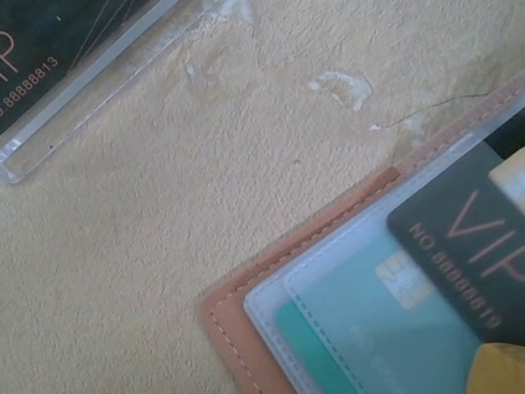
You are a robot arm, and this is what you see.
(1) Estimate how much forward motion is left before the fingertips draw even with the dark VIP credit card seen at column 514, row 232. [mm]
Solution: 14 millimeters
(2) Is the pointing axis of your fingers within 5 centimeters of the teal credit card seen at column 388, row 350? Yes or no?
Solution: yes
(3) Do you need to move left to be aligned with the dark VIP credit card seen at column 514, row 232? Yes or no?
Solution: no
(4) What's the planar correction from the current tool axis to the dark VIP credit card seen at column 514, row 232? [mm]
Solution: right: 58 millimeters, up: 23 millimeters
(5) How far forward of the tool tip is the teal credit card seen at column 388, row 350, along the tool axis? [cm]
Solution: 0.5 centimeters
